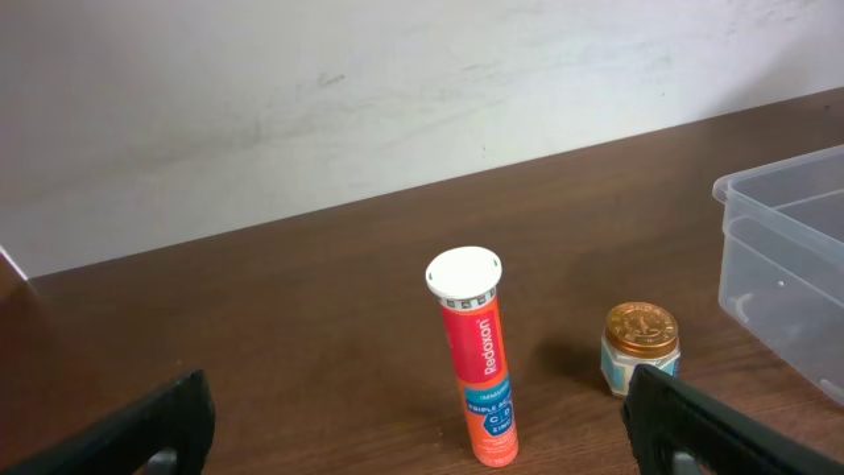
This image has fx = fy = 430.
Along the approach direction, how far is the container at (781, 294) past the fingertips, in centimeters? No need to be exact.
14 cm forward.
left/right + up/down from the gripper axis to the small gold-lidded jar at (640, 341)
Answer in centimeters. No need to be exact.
Shift 12 cm to the right and 8 cm down.
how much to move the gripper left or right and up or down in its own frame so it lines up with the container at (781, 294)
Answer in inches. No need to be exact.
In the gripper's own frame, pointing the fingers straight at the container at (781, 294) calls for a shift of 8 in to the right and 3 in down.
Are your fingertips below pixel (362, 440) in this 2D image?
No.
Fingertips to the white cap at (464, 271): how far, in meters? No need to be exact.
Around 0.09 m to the white cap at (464, 271).
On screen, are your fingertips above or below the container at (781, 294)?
In the image, the fingertips are below the container at (781, 294).
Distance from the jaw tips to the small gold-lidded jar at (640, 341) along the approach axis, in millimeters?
119 mm or so.
